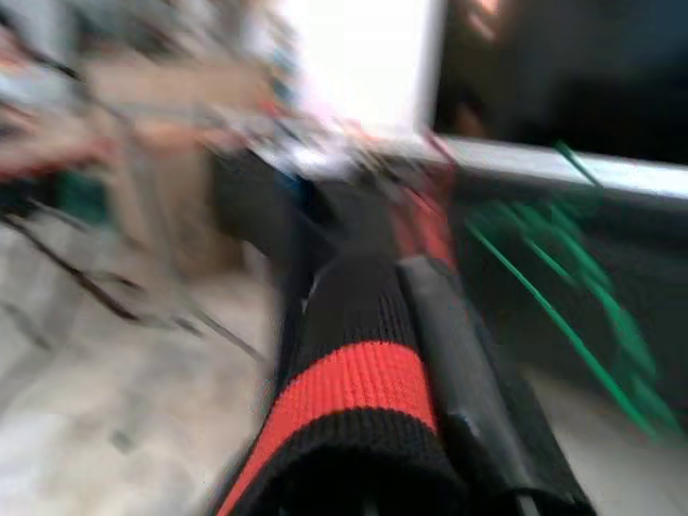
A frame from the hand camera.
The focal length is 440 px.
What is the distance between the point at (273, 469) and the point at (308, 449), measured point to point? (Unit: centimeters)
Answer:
0.6
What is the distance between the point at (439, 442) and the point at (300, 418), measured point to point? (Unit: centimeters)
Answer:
2.3
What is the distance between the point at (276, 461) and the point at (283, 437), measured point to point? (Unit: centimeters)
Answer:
0.5
